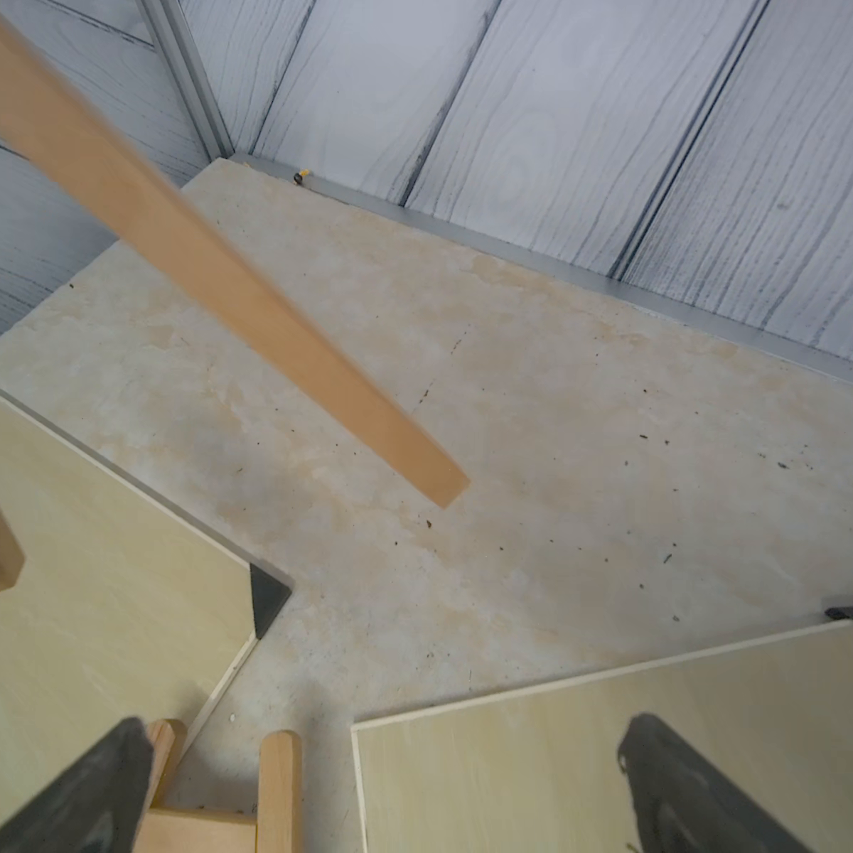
Question: how far sideways is the board at pixel column 827, row 723 from the tool tip
Answer in cm.
Answer: 21.6 centimeters right.

Question: What's the remaining forward stroke to the board at pixel column 827, row 723, in cm?
Answer: 9.4 centimeters.

Question: In the image seen by the wrist camera, must the arm shift upward or downward to aim at the board at pixel column 827, row 723?
Answer: Down.

